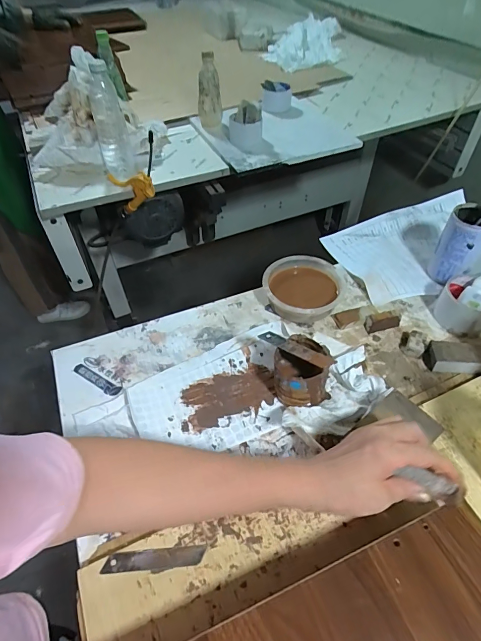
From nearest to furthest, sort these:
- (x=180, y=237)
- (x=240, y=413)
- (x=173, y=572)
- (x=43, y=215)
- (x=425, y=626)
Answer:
(x=425, y=626), (x=173, y=572), (x=240, y=413), (x=43, y=215), (x=180, y=237)

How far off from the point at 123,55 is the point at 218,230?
64.4 centimetres

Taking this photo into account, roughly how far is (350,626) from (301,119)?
1.116 m

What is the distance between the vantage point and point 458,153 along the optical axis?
1.312 metres

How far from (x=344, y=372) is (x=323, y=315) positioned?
0.128m

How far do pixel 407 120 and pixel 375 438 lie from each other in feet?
3.511

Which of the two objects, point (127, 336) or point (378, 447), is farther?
point (127, 336)

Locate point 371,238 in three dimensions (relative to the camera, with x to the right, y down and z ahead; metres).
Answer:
(0.258, -0.162, 0.751)

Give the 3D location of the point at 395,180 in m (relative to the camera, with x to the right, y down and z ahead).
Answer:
(0.684, -0.618, 1.677)

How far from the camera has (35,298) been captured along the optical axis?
1652 mm

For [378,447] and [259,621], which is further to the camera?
[378,447]

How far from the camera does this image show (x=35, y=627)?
16.05 inches

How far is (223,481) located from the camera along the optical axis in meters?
0.337

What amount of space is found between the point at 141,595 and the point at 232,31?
1.988 metres

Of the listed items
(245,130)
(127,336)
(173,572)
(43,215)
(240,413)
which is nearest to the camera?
(173,572)

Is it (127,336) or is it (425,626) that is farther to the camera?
(127,336)

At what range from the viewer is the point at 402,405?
0.457 meters

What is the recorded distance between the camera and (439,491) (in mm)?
357

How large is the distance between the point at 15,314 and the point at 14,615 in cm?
159.7

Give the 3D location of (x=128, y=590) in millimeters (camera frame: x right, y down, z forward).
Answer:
(-106, 254, 359)

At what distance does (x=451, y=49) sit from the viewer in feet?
4.217

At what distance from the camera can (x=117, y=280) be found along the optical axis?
147.7 centimetres

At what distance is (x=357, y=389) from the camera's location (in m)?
0.512
